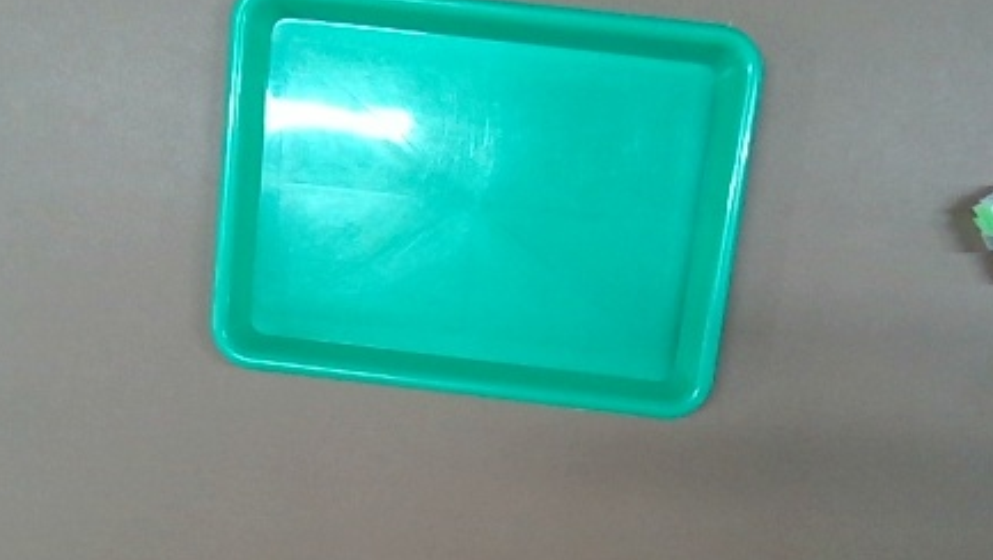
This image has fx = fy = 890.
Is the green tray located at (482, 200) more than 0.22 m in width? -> yes
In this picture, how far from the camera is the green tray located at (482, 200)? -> approximately 600 mm
